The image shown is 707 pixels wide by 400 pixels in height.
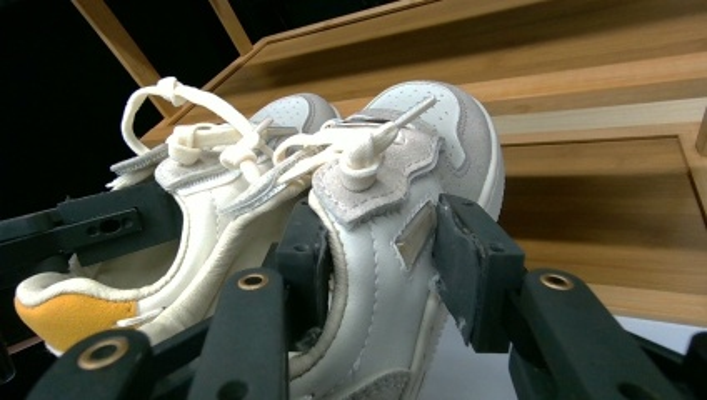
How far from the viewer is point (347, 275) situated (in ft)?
0.257

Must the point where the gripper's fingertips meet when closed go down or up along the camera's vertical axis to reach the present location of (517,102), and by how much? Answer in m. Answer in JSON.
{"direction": "up", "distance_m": 0.055}

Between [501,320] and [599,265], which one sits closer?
[501,320]

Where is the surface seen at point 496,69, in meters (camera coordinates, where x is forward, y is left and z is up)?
(0.216, -0.085, 0.078)

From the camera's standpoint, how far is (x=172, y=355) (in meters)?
0.062

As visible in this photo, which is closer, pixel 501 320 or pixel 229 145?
pixel 501 320

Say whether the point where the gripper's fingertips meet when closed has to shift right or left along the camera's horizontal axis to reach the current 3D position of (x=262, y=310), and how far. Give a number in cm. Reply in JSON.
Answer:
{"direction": "left", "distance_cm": 2.4}

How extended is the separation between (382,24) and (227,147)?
27.7cm

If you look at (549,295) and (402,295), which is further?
(402,295)

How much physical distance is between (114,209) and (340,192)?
0.099 metres

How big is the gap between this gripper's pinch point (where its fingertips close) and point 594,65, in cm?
15.4

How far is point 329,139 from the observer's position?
0.322 feet

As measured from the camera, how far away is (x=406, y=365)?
9.0 centimetres

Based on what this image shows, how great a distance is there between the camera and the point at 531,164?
0.402 metres

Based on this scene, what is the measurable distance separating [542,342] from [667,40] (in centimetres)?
20.0

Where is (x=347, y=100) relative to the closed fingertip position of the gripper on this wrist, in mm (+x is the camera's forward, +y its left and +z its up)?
(142, 13, 76)

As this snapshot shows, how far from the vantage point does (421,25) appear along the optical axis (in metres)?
0.317

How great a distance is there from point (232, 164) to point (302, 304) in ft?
0.215

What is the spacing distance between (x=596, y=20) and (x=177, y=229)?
0.850 ft

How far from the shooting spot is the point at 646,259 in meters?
0.284

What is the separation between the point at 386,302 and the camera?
0.268ft

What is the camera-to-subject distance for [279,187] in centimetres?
9.8

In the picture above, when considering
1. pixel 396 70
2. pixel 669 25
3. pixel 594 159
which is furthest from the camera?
pixel 594 159

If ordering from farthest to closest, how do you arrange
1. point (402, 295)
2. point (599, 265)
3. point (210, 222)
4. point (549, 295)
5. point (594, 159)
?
point (594, 159) > point (599, 265) > point (210, 222) > point (402, 295) > point (549, 295)

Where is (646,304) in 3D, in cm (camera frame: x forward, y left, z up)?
(25.7, -21.0, -7.5)

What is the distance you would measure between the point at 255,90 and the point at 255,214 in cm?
26.6

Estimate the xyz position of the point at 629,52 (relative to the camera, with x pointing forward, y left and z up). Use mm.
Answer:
(182, -140, 75)
